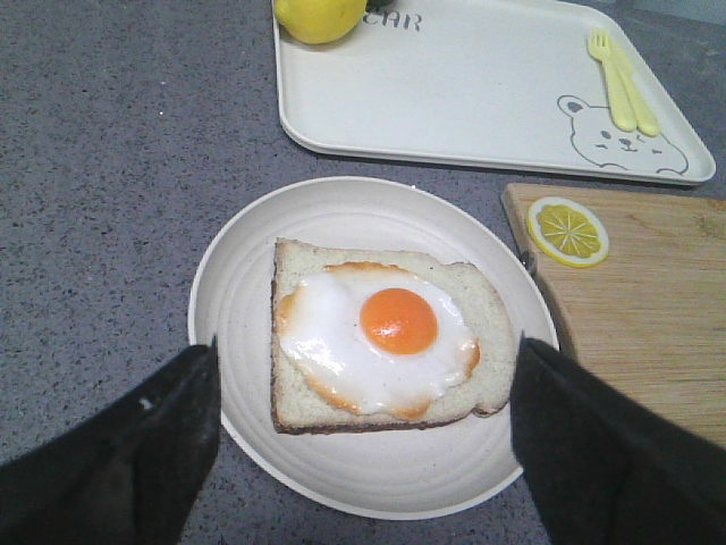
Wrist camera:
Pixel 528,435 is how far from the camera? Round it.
4in
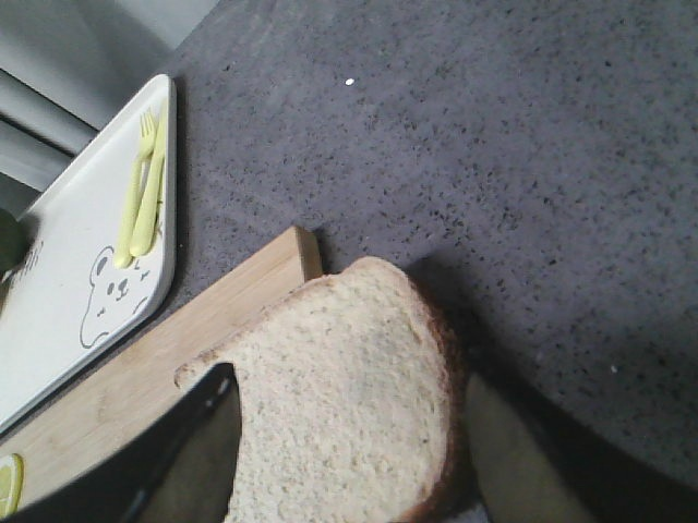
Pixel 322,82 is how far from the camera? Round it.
14in
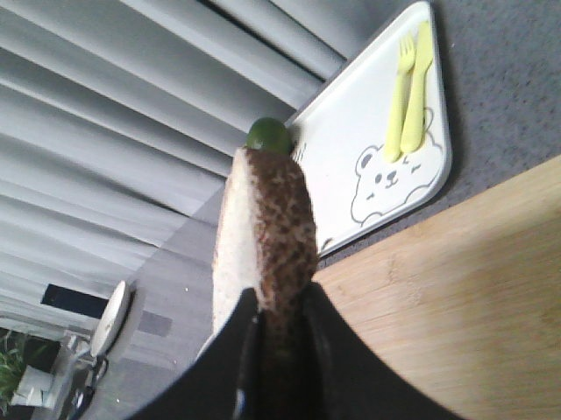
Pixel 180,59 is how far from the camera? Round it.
27in
